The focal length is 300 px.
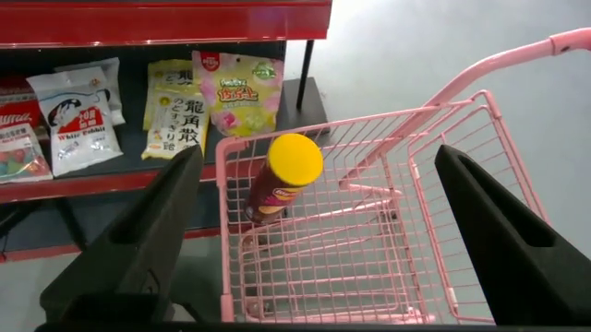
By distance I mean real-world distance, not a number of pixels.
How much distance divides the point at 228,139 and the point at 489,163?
1.34 metres

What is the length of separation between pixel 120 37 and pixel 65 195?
0.51 metres

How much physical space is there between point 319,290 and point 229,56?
2.669 feet

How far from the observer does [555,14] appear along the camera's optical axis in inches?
70.85

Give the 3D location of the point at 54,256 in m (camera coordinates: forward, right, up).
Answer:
(0.987, -0.771, -0.287)

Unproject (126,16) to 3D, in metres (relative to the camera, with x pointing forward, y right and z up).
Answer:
(0.286, -0.156, 0.145)

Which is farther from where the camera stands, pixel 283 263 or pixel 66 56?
pixel 283 263

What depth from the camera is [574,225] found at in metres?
1.34

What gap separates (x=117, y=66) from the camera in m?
0.71

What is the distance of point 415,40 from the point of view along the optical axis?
1.62 m

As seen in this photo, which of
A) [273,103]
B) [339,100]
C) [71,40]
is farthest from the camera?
[339,100]

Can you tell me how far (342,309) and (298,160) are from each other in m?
0.81

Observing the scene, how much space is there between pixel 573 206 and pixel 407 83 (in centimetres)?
93.4

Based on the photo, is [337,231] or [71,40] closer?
[71,40]

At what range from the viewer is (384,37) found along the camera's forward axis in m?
1.60

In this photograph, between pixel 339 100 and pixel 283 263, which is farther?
pixel 339 100

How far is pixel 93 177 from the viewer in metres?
0.64

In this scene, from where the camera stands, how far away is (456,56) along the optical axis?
1.60 m

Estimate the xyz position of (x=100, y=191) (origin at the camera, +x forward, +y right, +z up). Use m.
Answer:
(0.663, -0.418, -0.050)

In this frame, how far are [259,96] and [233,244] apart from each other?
64.4 cm

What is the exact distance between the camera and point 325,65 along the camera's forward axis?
150.5cm

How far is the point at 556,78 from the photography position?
158.9 cm

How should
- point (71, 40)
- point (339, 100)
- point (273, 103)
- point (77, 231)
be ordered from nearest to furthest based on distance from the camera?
1. point (71, 40)
2. point (273, 103)
3. point (77, 231)
4. point (339, 100)
